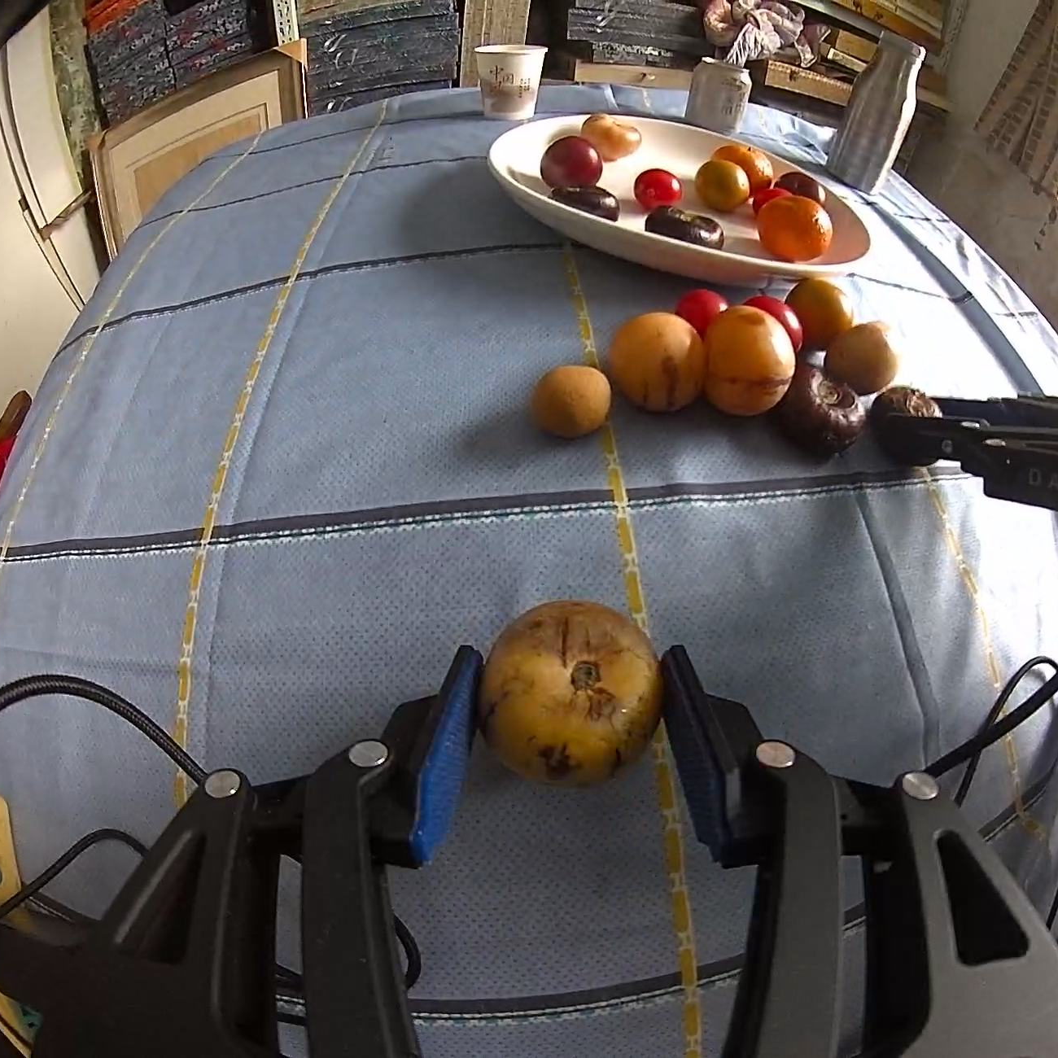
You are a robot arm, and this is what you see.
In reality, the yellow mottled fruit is 1.6 inches wide.
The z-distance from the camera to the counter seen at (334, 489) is 6.6 inches.
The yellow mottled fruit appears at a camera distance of 4.0 inches.
